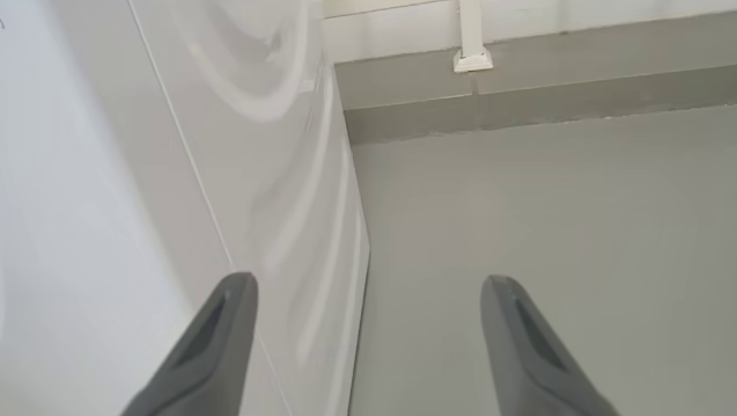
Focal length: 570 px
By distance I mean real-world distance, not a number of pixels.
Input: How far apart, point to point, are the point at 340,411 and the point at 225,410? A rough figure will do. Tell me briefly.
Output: Roughly 43 centimeters in a straight line.
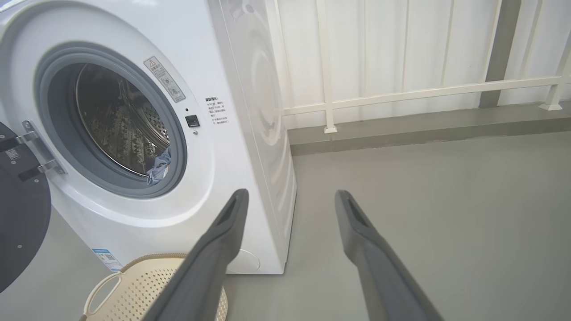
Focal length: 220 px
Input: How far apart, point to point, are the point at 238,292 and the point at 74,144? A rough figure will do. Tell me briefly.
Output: Roughly 53 centimeters in a straight line.
